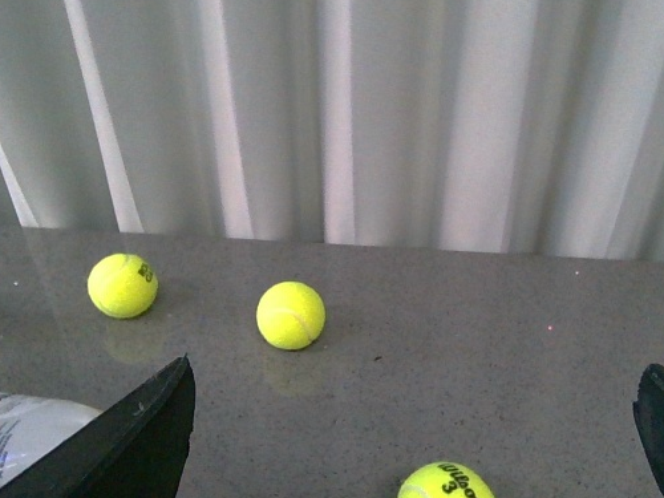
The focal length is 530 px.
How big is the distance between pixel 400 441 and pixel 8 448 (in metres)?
0.28

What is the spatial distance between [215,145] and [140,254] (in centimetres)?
17.5

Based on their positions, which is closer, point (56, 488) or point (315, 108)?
point (56, 488)

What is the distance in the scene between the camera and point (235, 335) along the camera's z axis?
559 mm

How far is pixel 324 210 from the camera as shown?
2.368 feet

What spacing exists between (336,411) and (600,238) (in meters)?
0.44

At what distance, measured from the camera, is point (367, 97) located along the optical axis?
0.61m

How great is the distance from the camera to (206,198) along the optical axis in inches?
30.00

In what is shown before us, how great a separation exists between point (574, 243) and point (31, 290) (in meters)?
0.69

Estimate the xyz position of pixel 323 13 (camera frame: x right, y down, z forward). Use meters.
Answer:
(-0.009, -0.258, 0.584)

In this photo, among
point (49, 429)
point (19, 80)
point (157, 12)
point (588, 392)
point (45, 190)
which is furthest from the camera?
point (45, 190)

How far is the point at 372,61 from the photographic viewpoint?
59.3 cm

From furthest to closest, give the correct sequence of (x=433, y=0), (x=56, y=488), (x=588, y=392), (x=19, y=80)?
(x=19, y=80), (x=433, y=0), (x=588, y=392), (x=56, y=488)

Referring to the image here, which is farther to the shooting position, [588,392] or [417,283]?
[417,283]

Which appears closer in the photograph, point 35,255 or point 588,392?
point 588,392

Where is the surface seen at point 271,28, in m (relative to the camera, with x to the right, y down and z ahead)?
(-0.068, -0.249, 0.605)

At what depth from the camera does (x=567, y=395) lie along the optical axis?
47.0cm

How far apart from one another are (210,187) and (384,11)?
334 millimetres

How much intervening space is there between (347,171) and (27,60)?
1.348 ft

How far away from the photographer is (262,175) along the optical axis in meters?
0.69

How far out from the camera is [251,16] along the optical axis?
58.8 centimetres

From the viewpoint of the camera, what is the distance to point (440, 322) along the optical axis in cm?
56.9

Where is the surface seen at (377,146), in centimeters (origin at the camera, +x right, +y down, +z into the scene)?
(5.7, -12.6, 65.1)
